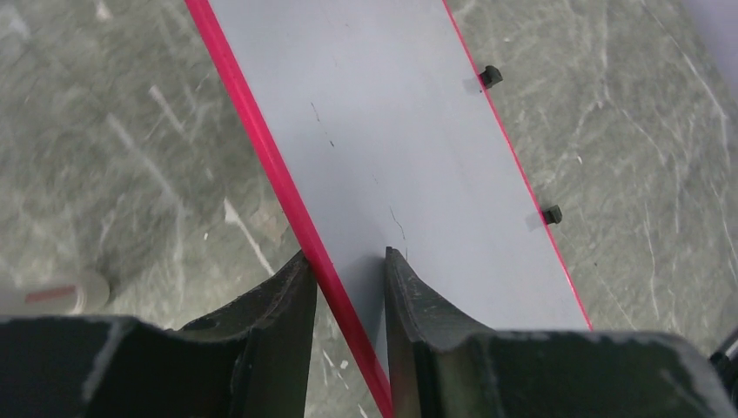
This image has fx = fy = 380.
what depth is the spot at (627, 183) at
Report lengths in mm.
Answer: That's 427 mm.
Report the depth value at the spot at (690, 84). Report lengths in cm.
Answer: It's 46.7 cm away.
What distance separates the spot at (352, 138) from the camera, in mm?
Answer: It's roughly 166 mm from the lens.
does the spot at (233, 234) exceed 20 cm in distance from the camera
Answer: yep
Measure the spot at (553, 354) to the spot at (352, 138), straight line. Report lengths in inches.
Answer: My estimate is 5.6 in.
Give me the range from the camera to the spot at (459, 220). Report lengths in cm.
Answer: About 20.2 cm.
